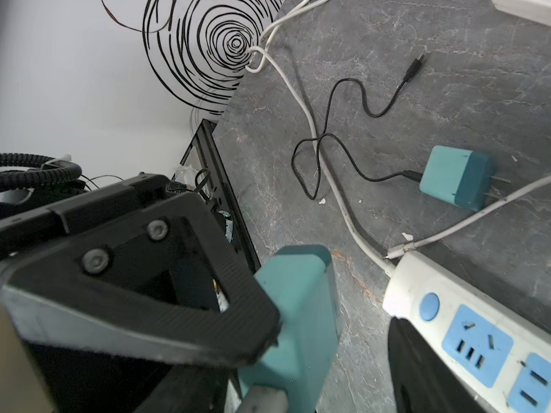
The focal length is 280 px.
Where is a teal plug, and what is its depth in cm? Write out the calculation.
Pixel: (458, 172)
Opposite edges: (449, 202), (466, 150)
Apparent size = sqrt((466 - 449)^2 + (202 - 150)^2) = 55 px
Real size: about 4.1 cm
Depth = focal length * real size / apparent size = 280 * 4.1 / 55 = 20.9 cm
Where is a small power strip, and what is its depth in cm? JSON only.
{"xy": [533, 379], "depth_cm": 16.3}
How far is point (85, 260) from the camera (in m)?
0.09
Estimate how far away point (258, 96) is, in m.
0.53
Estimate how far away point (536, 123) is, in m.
0.22
